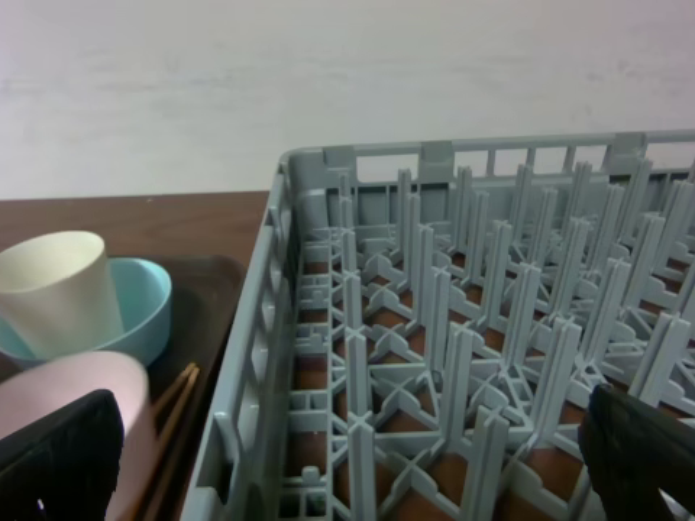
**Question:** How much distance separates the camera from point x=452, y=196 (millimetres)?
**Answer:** Roughly 434 millimetres

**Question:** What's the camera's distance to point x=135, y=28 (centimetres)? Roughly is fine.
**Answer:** Roughly 51 centimetres

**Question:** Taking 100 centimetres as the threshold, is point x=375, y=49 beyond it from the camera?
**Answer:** No

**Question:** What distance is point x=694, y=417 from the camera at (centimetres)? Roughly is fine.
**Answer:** Roughly 28 centimetres

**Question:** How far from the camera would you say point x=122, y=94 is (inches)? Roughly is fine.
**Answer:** Roughly 21 inches

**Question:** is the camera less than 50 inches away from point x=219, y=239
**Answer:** Yes

